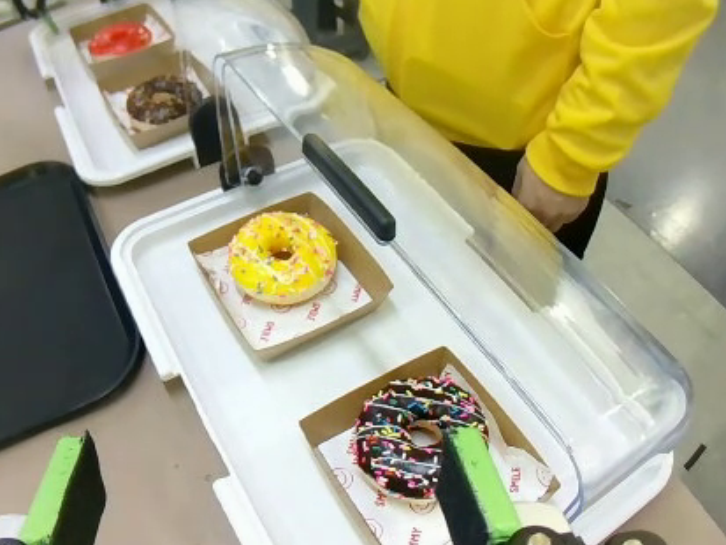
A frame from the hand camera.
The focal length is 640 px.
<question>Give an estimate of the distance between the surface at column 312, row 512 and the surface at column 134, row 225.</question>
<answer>The distance separating the surface at column 312, row 512 and the surface at column 134, row 225 is roughly 32.1 centimeters.</answer>
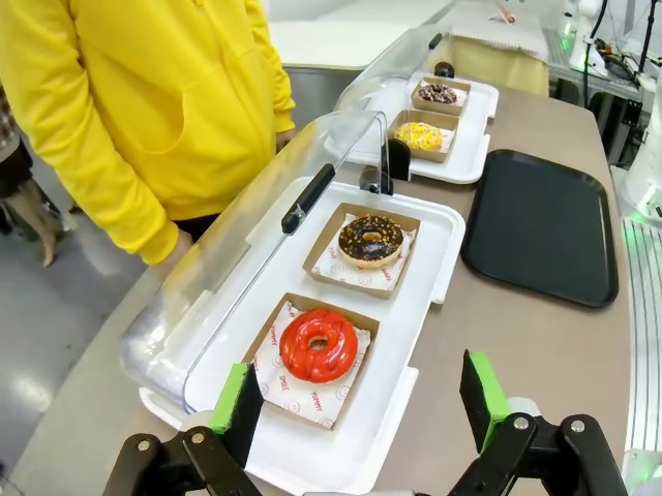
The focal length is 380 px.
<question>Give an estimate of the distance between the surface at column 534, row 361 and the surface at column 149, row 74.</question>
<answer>The distance separating the surface at column 534, row 361 and the surface at column 149, row 74 is roughly 65.9 centimeters.</answer>
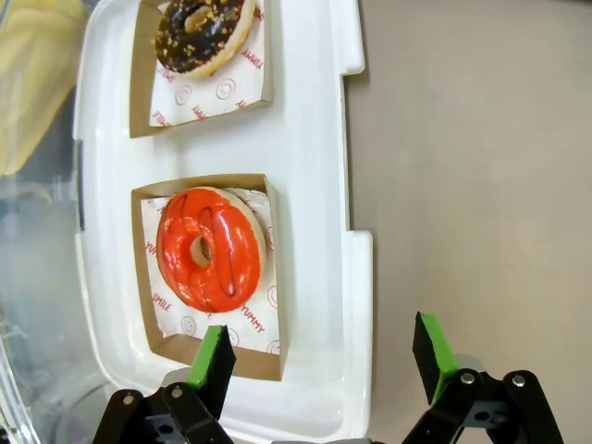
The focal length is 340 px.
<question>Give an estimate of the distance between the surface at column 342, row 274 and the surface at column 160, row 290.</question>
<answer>The distance separating the surface at column 342, row 274 and the surface at column 160, row 290 is roughly 16.5 centimeters.</answer>
